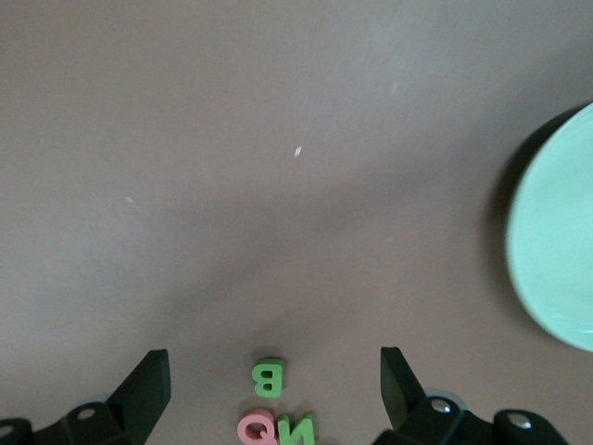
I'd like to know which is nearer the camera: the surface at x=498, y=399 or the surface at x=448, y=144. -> The surface at x=448, y=144
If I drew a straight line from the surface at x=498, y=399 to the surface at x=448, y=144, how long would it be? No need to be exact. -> 22 cm
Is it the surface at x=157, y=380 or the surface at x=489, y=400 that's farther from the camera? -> The surface at x=489, y=400
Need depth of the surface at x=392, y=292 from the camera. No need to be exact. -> 29 cm
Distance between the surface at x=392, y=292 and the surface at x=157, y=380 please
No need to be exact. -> 20 cm
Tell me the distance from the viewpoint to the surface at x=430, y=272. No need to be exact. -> 28 cm
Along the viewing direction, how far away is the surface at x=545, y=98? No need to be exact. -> 26 cm
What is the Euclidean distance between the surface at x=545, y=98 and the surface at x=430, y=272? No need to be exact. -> 15 cm
